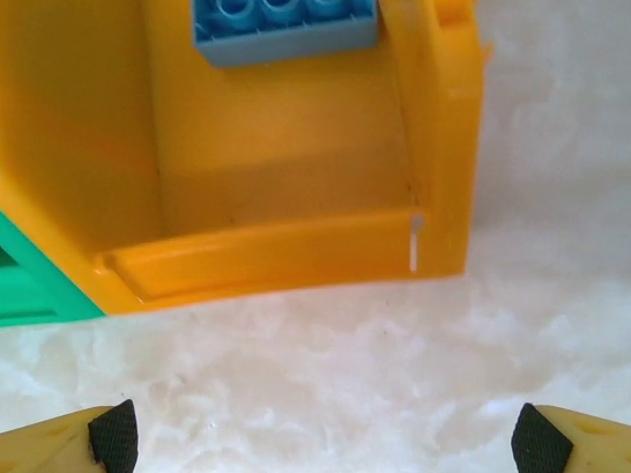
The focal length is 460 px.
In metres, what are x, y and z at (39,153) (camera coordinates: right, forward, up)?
(-0.074, 0.123, 0.022)

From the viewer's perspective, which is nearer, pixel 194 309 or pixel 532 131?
pixel 532 131

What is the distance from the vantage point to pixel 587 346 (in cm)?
15.6

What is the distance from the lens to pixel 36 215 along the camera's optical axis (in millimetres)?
121

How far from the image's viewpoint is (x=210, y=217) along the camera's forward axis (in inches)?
7.13

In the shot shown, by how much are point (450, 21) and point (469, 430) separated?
0.14 metres

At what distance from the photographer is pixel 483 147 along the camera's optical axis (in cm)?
16.6

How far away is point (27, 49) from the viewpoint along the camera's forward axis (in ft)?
0.41

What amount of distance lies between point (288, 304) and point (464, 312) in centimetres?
6.6

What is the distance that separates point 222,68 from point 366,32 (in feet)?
0.20

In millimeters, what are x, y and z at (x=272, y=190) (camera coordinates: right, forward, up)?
(-17, 178, 18)

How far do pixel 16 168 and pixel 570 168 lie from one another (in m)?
0.17

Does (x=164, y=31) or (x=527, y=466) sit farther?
(x=164, y=31)

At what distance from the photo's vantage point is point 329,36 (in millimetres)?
159

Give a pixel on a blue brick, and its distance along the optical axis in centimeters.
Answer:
[282,9], 15.6 centimeters

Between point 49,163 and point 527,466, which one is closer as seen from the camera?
point 527,466

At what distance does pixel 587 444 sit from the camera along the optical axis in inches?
2.71

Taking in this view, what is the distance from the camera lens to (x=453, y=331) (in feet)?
0.54
